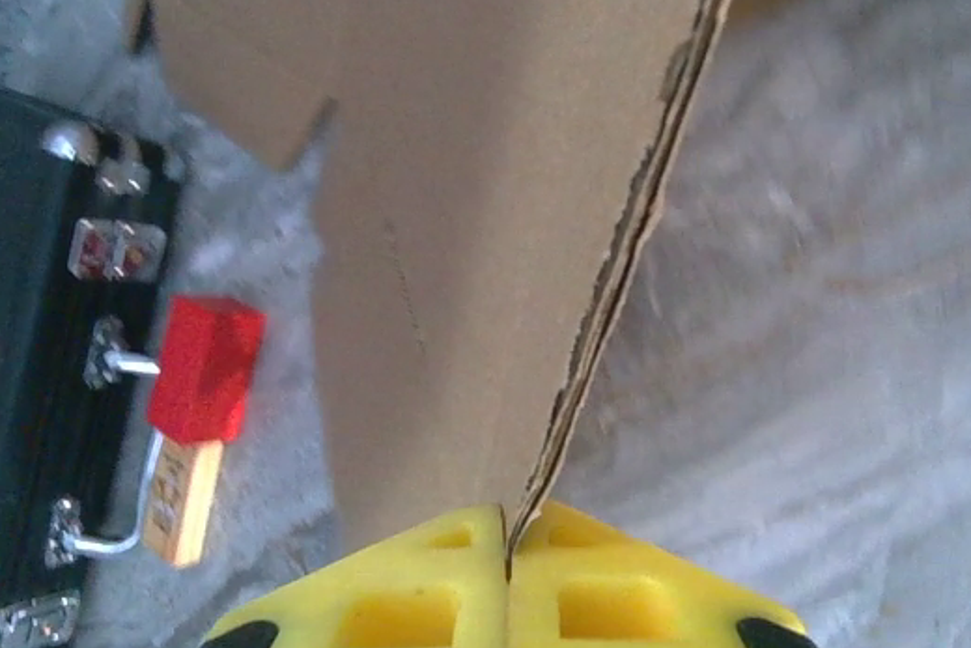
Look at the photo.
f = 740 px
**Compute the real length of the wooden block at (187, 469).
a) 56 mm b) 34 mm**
a) 56 mm

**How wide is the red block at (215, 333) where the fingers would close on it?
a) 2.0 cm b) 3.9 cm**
b) 3.9 cm

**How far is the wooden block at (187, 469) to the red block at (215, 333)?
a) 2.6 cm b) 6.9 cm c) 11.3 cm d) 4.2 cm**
b) 6.9 cm

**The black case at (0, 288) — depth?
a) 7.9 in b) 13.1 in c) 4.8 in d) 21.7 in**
b) 13.1 in

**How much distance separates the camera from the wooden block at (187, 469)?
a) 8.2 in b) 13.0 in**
b) 13.0 in

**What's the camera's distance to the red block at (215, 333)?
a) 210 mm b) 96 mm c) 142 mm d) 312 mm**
d) 312 mm

